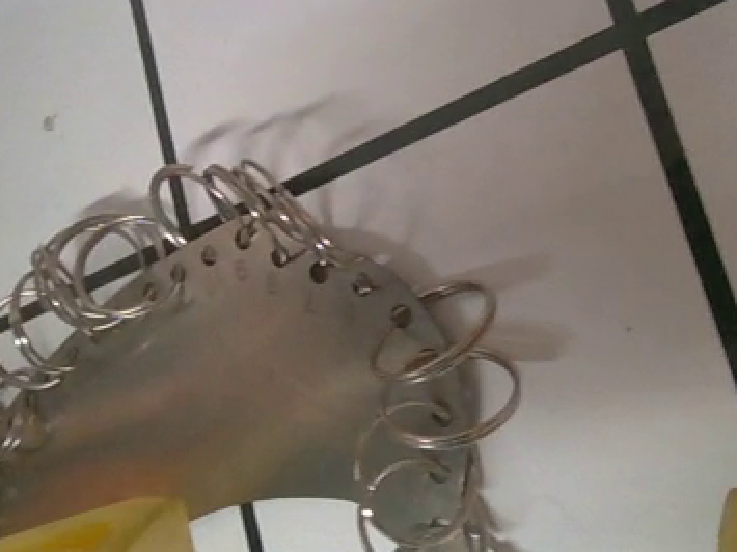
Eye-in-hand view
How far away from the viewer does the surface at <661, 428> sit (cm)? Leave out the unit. 11.9
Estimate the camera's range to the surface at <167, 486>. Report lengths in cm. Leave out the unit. 17.9
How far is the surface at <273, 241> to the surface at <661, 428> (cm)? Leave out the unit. 7.8
